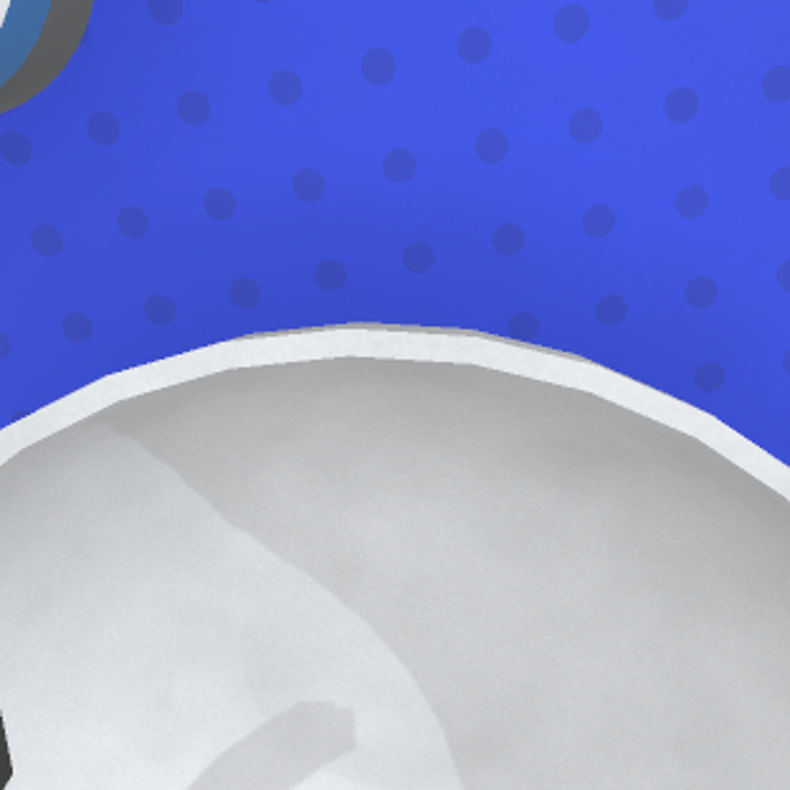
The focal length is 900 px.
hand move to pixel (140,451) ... 4.3 cm left, 1.7 cm up, 4.2 cm forward
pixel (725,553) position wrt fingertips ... 4.6 cm right, 0.0 cm up, 4.1 cm forward
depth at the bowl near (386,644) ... 17.1 cm
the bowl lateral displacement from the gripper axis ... 0.8 cm left
